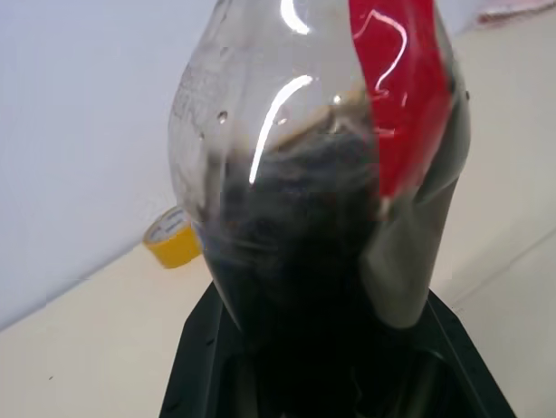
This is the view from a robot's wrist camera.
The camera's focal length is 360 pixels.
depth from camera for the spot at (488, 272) around 9.1 inches
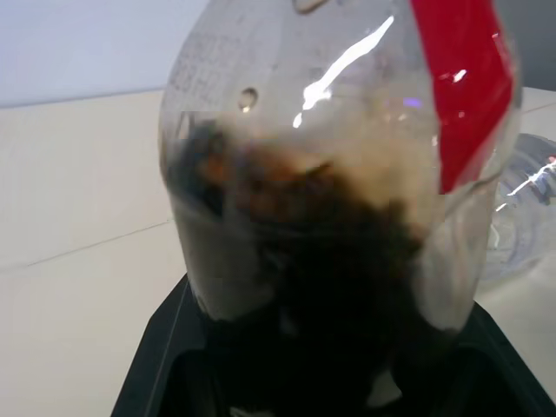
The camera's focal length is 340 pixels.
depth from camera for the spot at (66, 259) around 7.9 inches
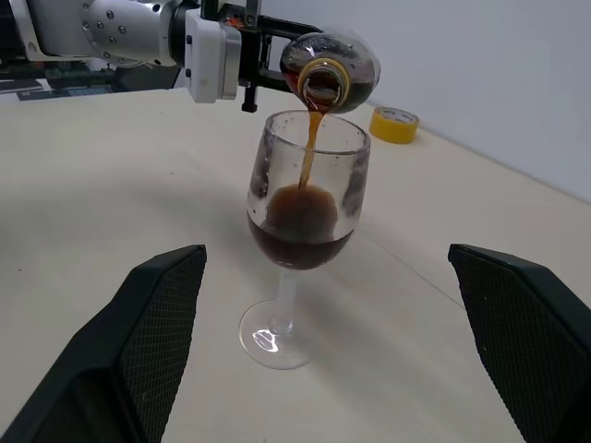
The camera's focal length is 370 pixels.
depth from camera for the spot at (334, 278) around 14.4 inches
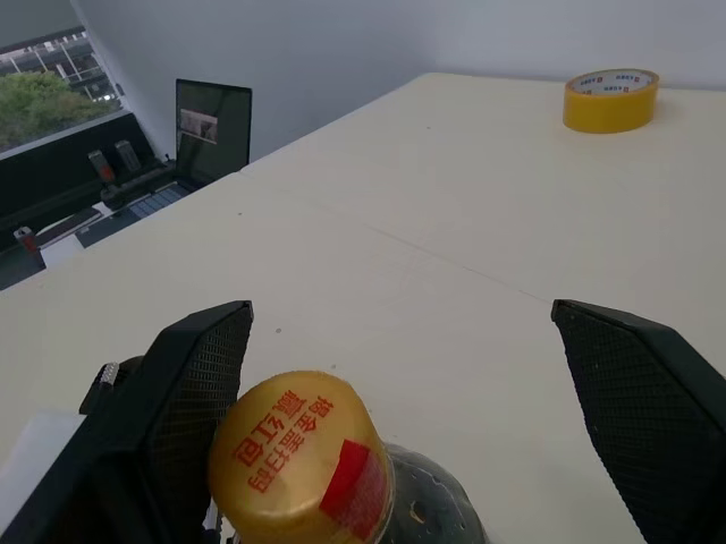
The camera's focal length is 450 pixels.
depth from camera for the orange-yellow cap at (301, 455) around 2.9 inches
